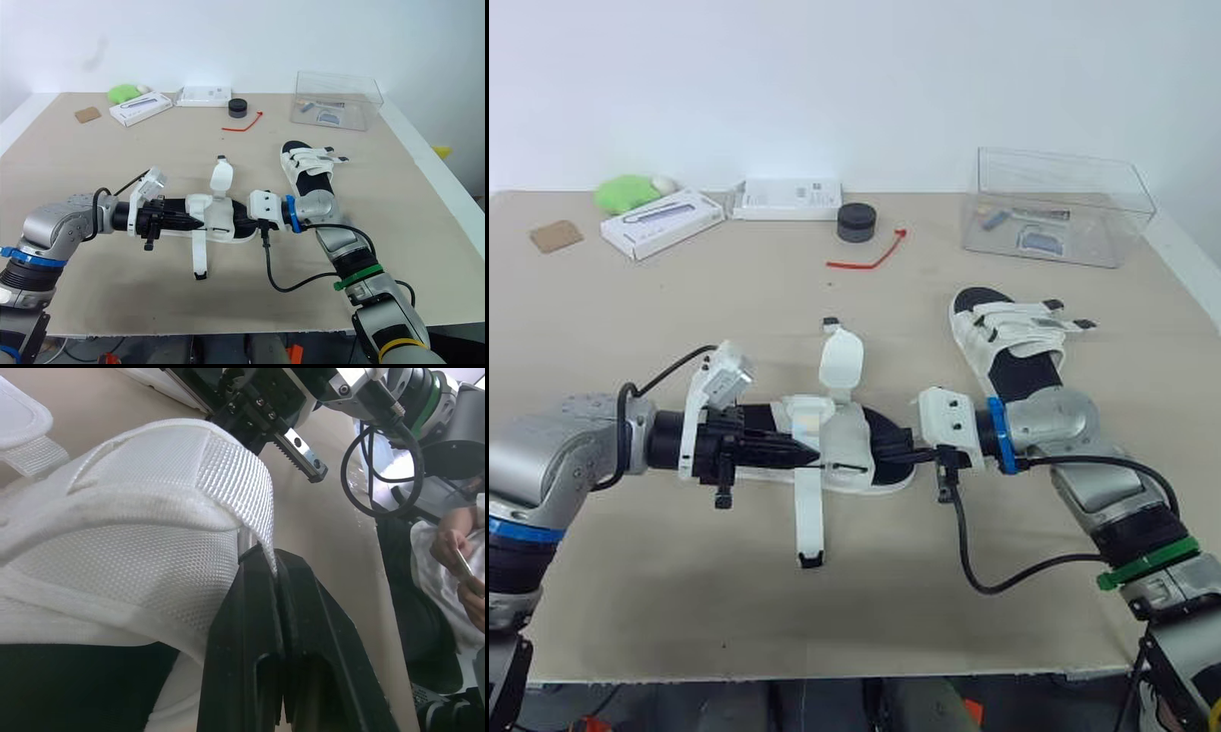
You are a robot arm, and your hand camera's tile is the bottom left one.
less depth (the point at (x=468, y=426) vs the person at (x=454, y=543)):
The point at (x=468, y=426).
the point at (x=468, y=443) distance from the person at (x=454, y=543):
64.5 centimetres.
the point at (x=162, y=516) depth from viewpoint:
7.0 centimetres.
